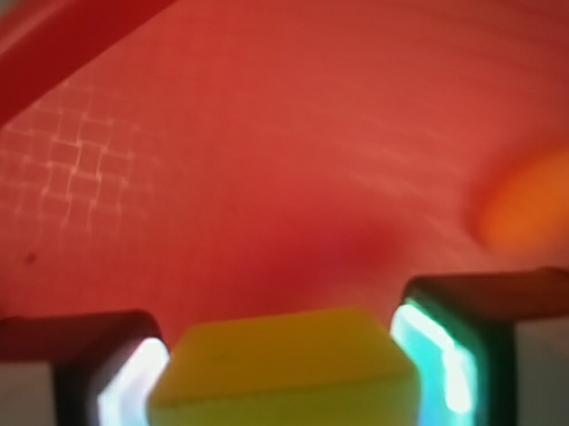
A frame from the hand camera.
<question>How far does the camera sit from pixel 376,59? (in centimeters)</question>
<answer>9.9</answer>
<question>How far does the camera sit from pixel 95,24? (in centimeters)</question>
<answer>9.5</answer>
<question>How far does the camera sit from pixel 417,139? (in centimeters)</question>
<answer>10.1</answer>
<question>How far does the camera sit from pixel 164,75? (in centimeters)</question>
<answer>10.2</answer>
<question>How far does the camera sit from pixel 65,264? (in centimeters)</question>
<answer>10.9</answer>
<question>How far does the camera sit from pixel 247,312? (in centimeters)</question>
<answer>10.8</answer>
